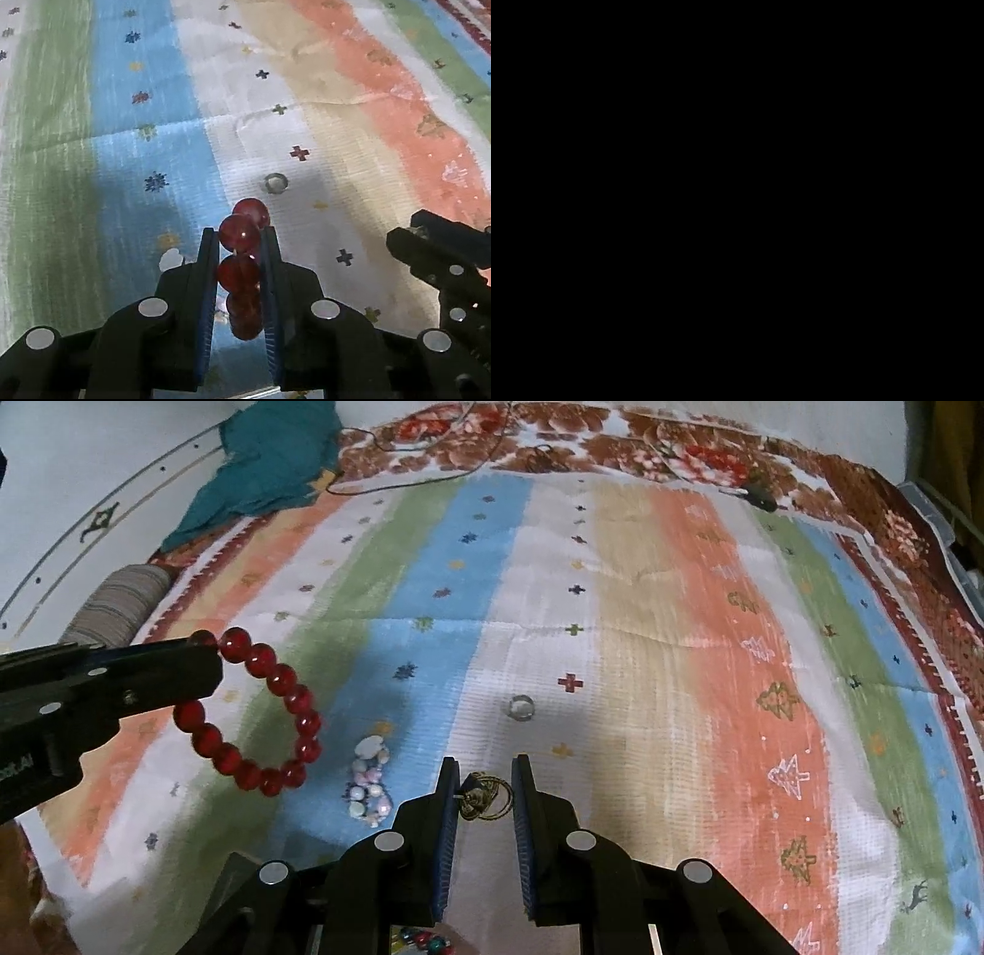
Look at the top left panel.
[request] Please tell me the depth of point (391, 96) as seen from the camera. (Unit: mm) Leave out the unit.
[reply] 432
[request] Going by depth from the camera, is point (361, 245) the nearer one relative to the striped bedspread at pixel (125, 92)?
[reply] yes
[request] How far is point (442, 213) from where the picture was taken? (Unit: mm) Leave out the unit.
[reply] 353
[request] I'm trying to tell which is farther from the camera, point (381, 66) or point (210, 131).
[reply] point (381, 66)
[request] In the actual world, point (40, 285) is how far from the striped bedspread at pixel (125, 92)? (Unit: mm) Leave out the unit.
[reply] 229
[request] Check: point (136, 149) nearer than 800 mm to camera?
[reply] yes
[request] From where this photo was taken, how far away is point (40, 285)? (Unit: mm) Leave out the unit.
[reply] 257
